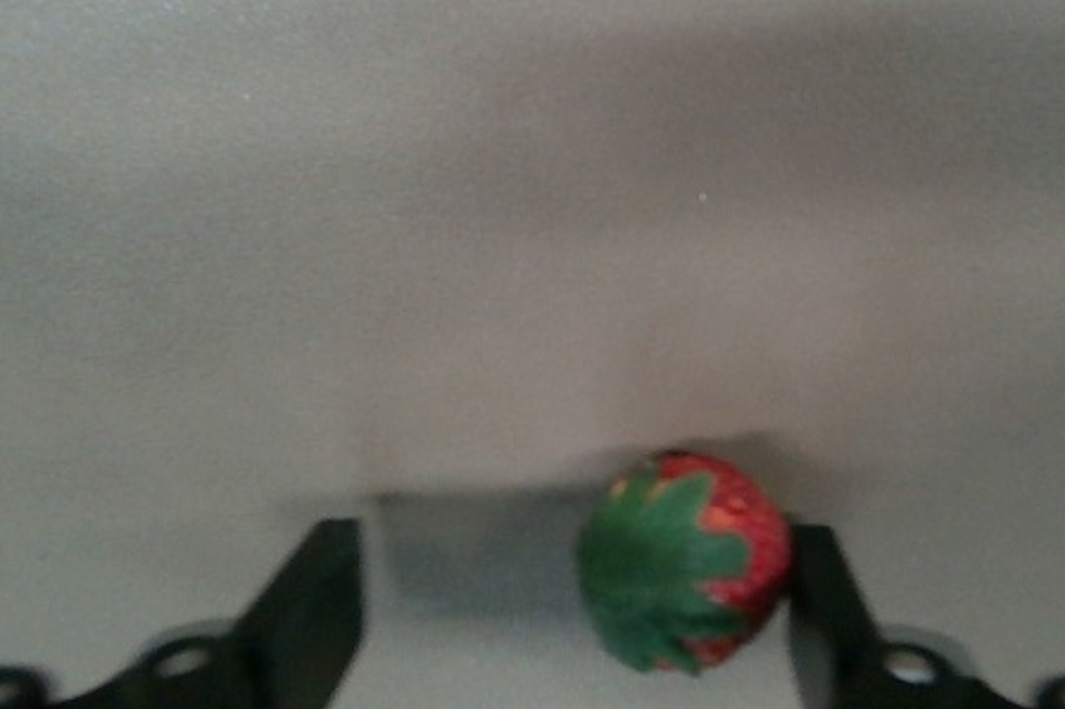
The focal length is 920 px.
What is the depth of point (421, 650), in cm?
16.6
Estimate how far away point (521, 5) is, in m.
0.13
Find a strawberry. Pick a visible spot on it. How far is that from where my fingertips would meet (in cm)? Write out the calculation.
Where the fingertips would meet: at (582, 560), depth ~ 16.4 cm
Strawberry: at (681, 555), depth ~ 13.2 cm
Ahead = object depth - fingertip depth = 13.2 - 16.4 = -3.2 cm
Right of the fingertips ~ 1.6 cm
Down from the fingertips ~ -1.2 cm
Straight-line distance = sqrt(ahead**2 + right**2 + down**2) = sqrt((-3.2)**2 + 1.6**2 + (-1.2)**2) = 3.8 cm
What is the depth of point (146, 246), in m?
0.15
